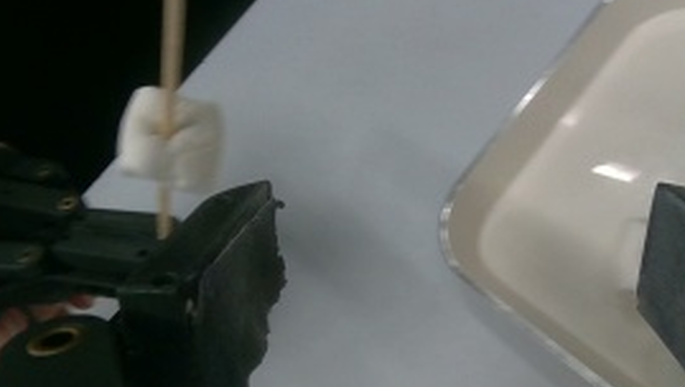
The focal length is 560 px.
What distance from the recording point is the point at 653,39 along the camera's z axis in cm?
20.9

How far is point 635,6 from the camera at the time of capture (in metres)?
0.212

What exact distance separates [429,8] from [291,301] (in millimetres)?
183

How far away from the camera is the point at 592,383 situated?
0.488 feet

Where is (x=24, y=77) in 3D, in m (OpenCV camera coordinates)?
(-0.424, -0.156, 0.791)

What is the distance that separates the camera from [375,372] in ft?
0.708

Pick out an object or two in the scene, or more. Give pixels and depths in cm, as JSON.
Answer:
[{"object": "marshmallow", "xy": [169, 141], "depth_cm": 13.5}, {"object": "tray", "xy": [528, 115], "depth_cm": 21.3}]

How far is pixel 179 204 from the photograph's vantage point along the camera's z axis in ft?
1.219

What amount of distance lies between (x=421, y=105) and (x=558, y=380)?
15.4 cm

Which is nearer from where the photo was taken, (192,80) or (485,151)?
(485,151)

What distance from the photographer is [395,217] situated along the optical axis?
0.823ft

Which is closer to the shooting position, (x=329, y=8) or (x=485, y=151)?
(x=485, y=151)

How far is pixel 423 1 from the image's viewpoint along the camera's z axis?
325 millimetres

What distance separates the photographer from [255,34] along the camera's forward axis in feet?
1.448

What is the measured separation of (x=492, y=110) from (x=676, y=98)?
0.078m

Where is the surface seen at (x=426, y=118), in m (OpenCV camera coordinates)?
(0.042, -0.037, 0.272)

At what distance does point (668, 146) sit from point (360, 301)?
0.136 meters

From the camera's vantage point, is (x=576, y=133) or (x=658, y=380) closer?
(x=658, y=380)
